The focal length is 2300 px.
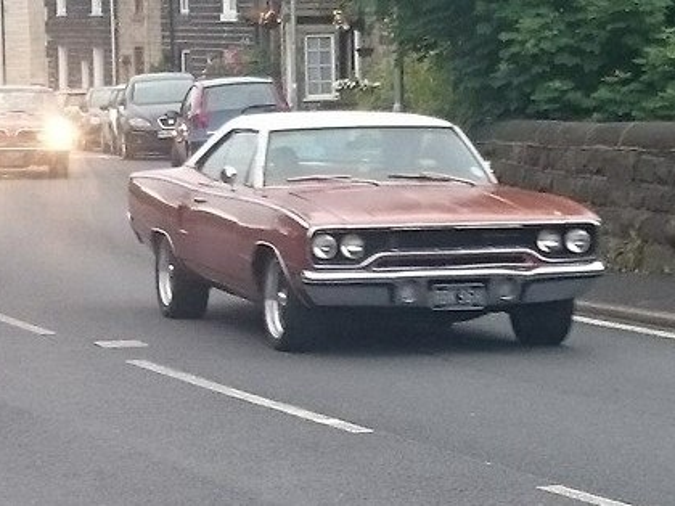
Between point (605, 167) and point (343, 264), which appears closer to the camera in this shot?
point (343, 264)

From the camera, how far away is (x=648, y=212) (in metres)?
18.8

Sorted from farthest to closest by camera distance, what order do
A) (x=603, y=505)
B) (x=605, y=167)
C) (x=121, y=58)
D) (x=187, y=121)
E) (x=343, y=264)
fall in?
(x=121, y=58) → (x=187, y=121) → (x=605, y=167) → (x=343, y=264) → (x=603, y=505)

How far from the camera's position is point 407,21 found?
24.3 metres

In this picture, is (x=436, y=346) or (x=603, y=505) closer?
(x=603, y=505)

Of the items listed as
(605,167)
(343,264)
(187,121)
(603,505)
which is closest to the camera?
(603,505)

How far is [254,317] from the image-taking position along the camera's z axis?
1619 centimetres

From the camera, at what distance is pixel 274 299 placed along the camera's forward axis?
13823 millimetres

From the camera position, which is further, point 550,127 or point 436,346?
point 550,127

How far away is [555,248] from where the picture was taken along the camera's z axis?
1347 cm

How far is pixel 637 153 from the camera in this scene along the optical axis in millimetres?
19000

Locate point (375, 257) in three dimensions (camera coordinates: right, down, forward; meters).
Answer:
(0.22, 0.03, 13.12)

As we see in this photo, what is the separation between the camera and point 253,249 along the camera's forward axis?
1393cm

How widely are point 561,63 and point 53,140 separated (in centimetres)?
1879

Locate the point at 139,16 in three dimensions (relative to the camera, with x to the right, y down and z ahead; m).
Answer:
(-6.28, -7.47, 72.77)

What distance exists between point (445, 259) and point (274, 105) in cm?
2194

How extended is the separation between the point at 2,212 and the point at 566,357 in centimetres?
1705

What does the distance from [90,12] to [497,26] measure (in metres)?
57.1

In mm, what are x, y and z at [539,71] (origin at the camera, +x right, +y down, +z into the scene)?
(1925, -1734, 21887)

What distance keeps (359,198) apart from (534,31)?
27.7 feet

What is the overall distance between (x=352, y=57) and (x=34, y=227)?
3245 centimetres

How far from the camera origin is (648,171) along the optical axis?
61.6ft

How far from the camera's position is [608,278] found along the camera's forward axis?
18303 mm
